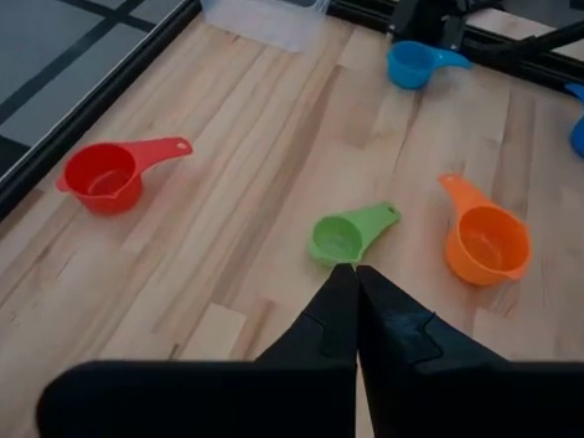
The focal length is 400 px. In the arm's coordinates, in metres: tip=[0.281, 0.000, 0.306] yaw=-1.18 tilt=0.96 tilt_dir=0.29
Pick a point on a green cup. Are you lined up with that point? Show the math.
Green cup: at (347, 231)
Where the gripper would land, going straight down: (288, 435)
Error right in the picture ≈ 0.054 m
Error up in the picture ≈ 0.203 m
Picture right, in the arm's axes = (cos(yaw), sin(yaw)) = (cos(-1.18), sin(-1.18)) = (0.381, -0.925)
Picture up, in the arm's axes = (-sin(yaw), cos(yaw)) = (0.925, 0.381)
Move = error right × picture right + error up × picture up = 0.054 × (0.381, -0.925) + 0.203 × (0.925, 0.381) = (0.208, 0.027) m
Target = tip + move = (0.281, 0.000) + (0.208, 0.027) = (0.489, 0.027) m
Length of the move = √(0.208² + 0.027²) = 0.210 m
Lined up (within 0.02 m)? 0.210 ≥ 0.02, so no
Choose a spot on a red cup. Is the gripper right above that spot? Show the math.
Red cup: at (104, 166)
Where the gripper would land, going straight down: (288, 435)
Error right in the picture ≈ -0.229 m
Error up in the picture ≈ 0.265 m
Picture right, in the arm's axes = (cos(yaw), sin(yaw)) = (cos(-1.18), sin(-1.18)) = (0.381, -0.925)
Picture up, in the arm's axes = (-sin(yaw), cos(yaw)) = (0.925, 0.381)
Move = error right × picture right + error up × picture up = -0.229 × (0.381, -0.925) + 0.265 × (0.925, 0.381) = (0.158, 0.313) m
Target = tip + move = (0.281, 0.000) + (0.158, 0.313) = (0.439, 0.313) m
Length of the move = √(0.158² + 0.313²) = 0.351 m
Lined up (within 0.02 m)? 0.351 ≥ 0.02, so no
